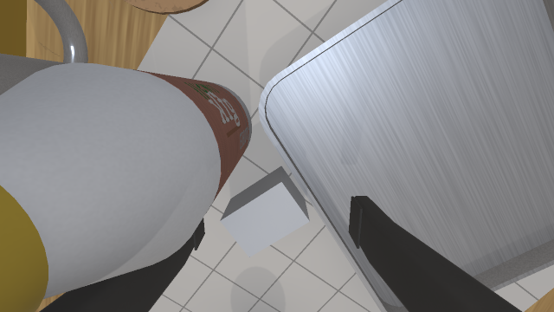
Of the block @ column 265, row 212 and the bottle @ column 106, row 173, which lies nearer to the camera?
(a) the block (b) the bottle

b

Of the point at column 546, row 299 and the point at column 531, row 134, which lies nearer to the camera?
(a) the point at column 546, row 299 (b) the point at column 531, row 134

b

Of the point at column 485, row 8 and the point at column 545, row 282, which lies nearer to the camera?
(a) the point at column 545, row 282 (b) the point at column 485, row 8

b

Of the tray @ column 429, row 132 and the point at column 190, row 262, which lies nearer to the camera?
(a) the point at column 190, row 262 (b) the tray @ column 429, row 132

b

